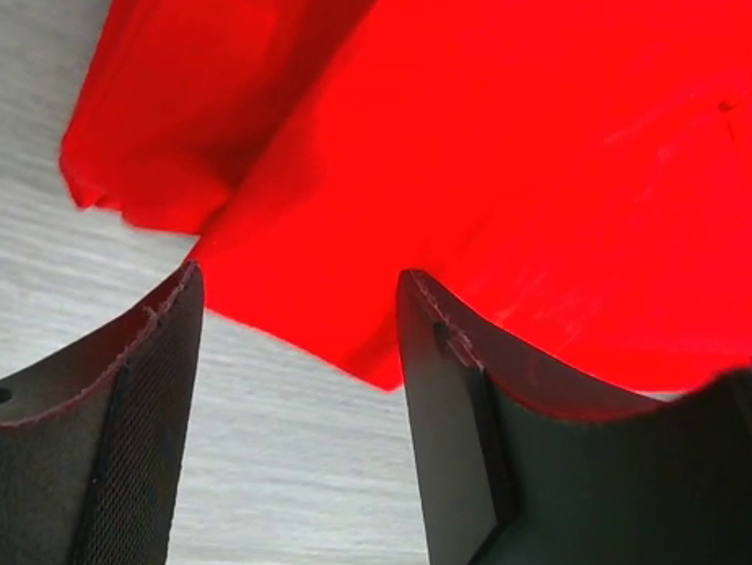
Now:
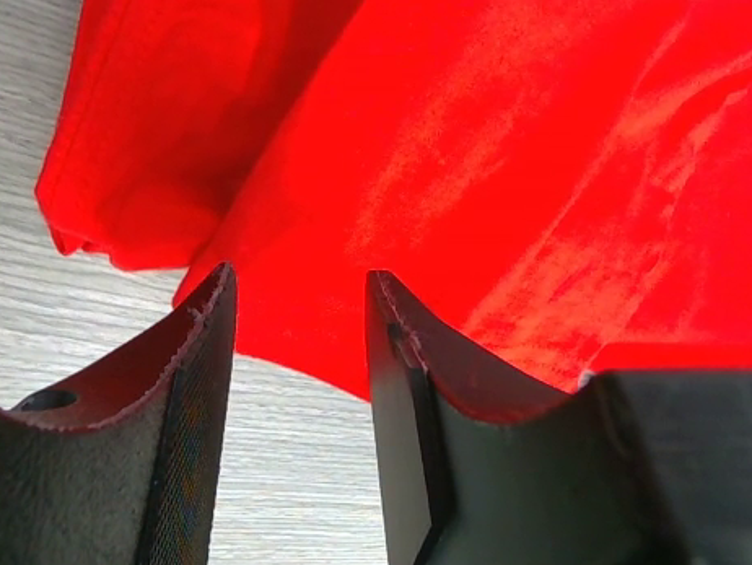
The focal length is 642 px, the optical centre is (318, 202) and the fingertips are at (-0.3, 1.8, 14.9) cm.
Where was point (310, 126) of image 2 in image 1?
[315, 113]
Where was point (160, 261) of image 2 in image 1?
[172, 225]
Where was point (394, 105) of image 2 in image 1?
[393, 100]
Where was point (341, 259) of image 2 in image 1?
[340, 242]
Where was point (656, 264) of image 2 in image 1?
[618, 270]
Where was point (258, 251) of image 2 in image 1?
[263, 228]
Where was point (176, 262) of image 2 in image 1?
[187, 229]
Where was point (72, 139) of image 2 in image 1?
[96, 105]
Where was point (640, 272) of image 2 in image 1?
[604, 277]
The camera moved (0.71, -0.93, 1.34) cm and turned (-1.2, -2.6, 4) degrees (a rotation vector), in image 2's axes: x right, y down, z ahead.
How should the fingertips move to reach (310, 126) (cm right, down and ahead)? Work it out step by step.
Same point in image 1: (315, 113)
Lens distortion: small
With the camera's turn undone = (315, 113) rotated by (1.2, 2.6, -4) degrees = (337, 99)
Shift in x = 337 - 310 = 27 px
Pixels from centre = 337 - 318 = 19 px
Depth = (focal length · move right - pixels from centre · move ahead) / shift = (642 · 0.71 - 19 · 1.34) / 27 = (455.82 - 25.46) / 27 = 430.36 / 27 = 15.9 cm
Right of the camera = (x - centre x) · depth / focal length = (310 - 318) · 15.9 / 642 = -0.2 cm
Down from the camera = (y - centre y) · depth / focal length = (126 - 202) · 15.9 / 642 = -1.9 cm
Offset = (right, down, depth) - fingertips = (-0.2, -1.9, 15.9) - (-0.3, 1.8, 14.9) = (0.1, -3.7, 1.0) cm
Would the fingertips close on that exact spot? no
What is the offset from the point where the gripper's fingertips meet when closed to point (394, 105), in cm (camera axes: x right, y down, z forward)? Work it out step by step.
Same point in image 1: (393, 100)
Lens distortion: small
With the camera's turn undone = (393, 100) rotated by (1.2, 2.6, -4) degrees = (415, 79)
Shift in y = 79 - 105 = -26 px
Pixels from centre = 79 - 202 = -123 px
Depth = (focal length · move down - pixels from centre · move ahead) / shift = (642 · (-0.93) - (-123) · 1.34) / (-26) = (-597.06 - (-164.82)) / (-26) = -432.24 / (-26) = 16.6 cm
Right of the camera = (x - centre x) · depth / focal length = (394 - 318) · 16.6 / 642 = 2.0 cm
Down from the camera = (y - centre y) · depth / focal length = (105 - 202) · 16.6 / 642 = -2.5 cm
Offset = (right, down, depth) - fingertips = (2.0, -2.5, 16.6) - (-0.3, 1.8, 14.9) = (2.3, -4.3, 1.7) cm
Would the fingertips close on that exact spot? no
